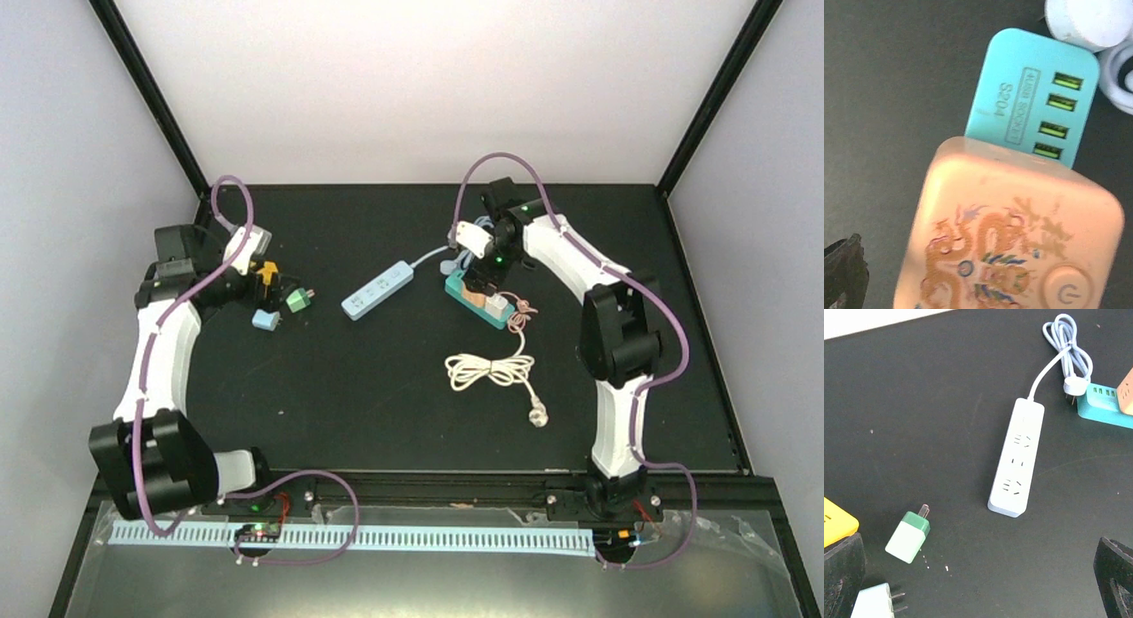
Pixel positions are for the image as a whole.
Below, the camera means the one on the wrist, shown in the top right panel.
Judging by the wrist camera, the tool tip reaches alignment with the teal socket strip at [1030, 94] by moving up.
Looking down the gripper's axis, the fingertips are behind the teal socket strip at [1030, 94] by 69 millimetres.
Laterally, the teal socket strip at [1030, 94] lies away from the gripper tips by 7 millimetres right.
